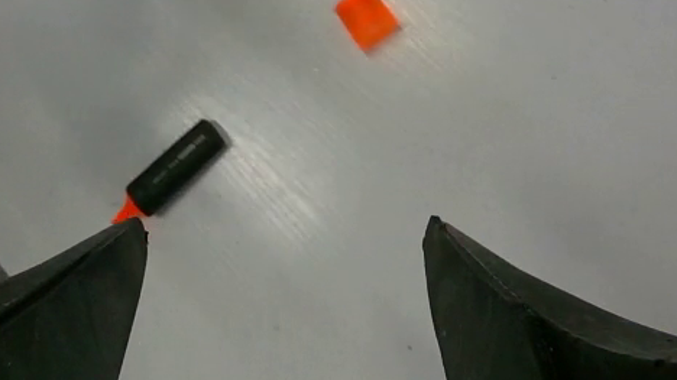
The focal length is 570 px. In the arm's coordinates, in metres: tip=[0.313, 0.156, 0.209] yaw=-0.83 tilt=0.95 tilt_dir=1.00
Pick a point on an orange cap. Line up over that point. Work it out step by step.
Orange cap: at (369, 20)
Where the gripper would land: (407, 206)
Gap right in the picture ≈ -0.020 m
Gap up in the picture ≈ 0.109 m
Picture right, in the arm's axes = (cos(yaw), sin(yaw)) = (cos(-0.83), sin(-0.83)) = (0.675, -0.738)
Picture up, in the arm's axes = (-sin(yaw), cos(yaw)) = (0.738, 0.675)
Move = gap right × picture right + gap up × picture up = -0.020 × (0.675, -0.738) + 0.109 × (0.738, 0.675) = (0.067, 0.088) m
Target = tip + move = (0.313, 0.156) + (0.067, 0.088) = (0.380, 0.244) m
Distance to move = √(0.067² + 0.088²) = 0.111 m
Already lined up (within 0.02 m)? 0.111 ≥ 0.02, so no
